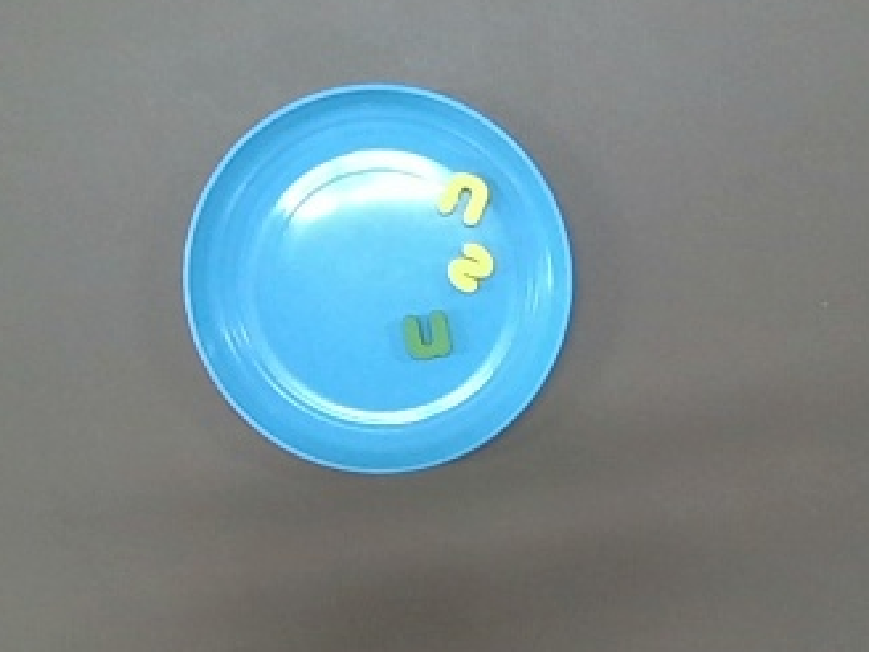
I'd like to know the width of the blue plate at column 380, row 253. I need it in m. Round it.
0.20 meters

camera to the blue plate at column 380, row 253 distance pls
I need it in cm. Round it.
54 centimeters

